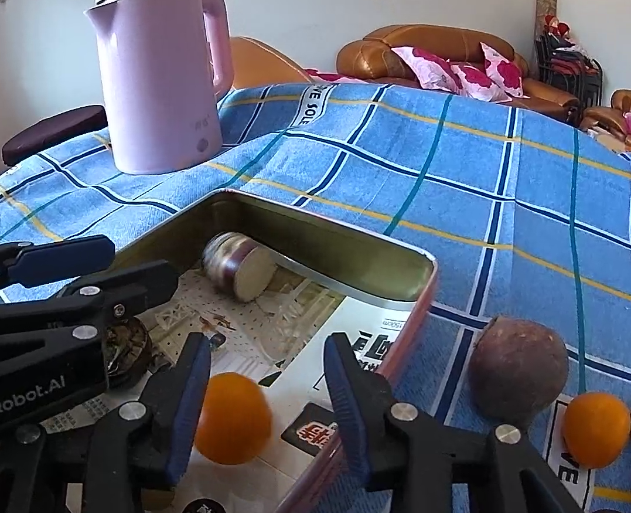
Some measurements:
**Question:** Depth of the surface at column 502, row 98 from the viewer?
Options: 117 cm | 214 cm
**Answer:** 214 cm

**Question:** i need the depth for the surface at column 505, row 19
Options: 269 cm | 447 cm | 162 cm
**Answer:** 269 cm

**Question:** Looking at this photo, what's the depth of the surface at column 299, row 447?
Options: 9 cm | 14 cm
**Answer:** 14 cm

**Question:** The surface at column 116, row 144 and the surface at column 265, row 115: which is further from the camera?
Options: the surface at column 116, row 144 | the surface at column 265, row 115
**Answer:** the surface at column 265, row 115

**Question:** depth of the surface at column 527, row 354
Options: 9 cm | 6 cm | 13 cm | 4 cm
**Answer:** 13 cm

**Question:** is the camera less than 50 cm away from the surface at column 518, row 125
Options: No | Yes
**Answer:** Yes

